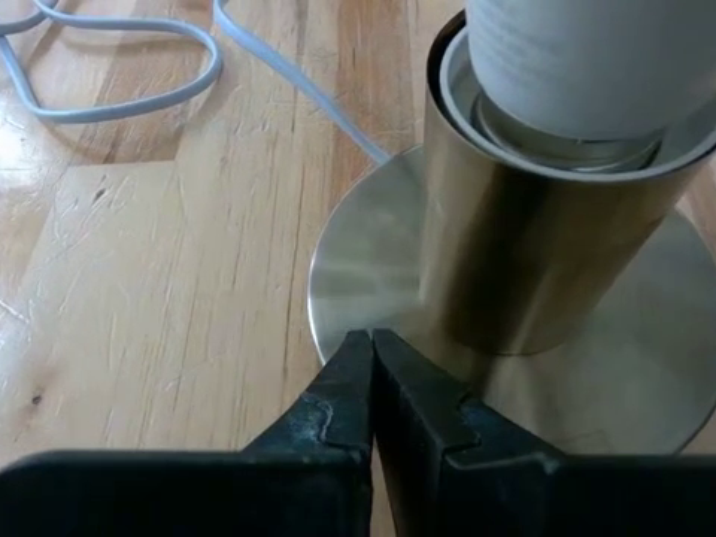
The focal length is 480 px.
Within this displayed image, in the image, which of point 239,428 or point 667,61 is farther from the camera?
point 239,428

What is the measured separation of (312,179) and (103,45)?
5.27 inches

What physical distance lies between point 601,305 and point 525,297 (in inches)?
1.74

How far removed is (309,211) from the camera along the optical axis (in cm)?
15.8

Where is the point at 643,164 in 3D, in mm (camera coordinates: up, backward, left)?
(16, -74, -43)

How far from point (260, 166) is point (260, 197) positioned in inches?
0.56

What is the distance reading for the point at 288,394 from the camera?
0.129 m

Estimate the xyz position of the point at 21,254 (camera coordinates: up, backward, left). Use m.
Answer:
(0.005, -0.160, 0.117)

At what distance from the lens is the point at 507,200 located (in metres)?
0.077

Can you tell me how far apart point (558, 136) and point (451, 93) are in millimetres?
18

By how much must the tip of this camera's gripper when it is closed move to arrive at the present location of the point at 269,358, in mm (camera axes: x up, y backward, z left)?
(-5, -24, 29)

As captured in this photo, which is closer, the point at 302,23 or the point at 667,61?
the point at 667,61

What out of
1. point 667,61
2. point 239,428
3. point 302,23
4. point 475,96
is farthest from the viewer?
point 302,23

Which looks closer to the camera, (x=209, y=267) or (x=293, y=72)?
(x=209, y=267)

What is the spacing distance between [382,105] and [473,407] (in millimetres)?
135

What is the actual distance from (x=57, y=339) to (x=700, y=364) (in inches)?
7.00

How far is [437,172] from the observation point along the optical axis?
87mm

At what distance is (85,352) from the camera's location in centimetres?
14.0

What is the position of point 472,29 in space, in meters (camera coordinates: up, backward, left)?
(0.035, -0.072, -0.017)

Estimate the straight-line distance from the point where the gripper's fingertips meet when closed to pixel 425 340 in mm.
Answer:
22

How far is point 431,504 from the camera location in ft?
0.209

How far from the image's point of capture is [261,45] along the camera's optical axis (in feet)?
0.666

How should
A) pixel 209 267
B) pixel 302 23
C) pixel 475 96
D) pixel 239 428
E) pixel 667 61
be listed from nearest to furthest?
pixel 667 61, pixel 475 96, pixel 239 428, pixel 209 267, pixel 302 23

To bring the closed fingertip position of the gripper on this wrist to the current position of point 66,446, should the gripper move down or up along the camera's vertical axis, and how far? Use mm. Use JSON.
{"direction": "down", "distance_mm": 29}

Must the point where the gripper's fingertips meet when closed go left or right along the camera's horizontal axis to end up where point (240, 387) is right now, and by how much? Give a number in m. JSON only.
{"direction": "left", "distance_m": 0.036}

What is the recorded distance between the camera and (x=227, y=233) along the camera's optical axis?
0.513ft

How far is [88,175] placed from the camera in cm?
17.5
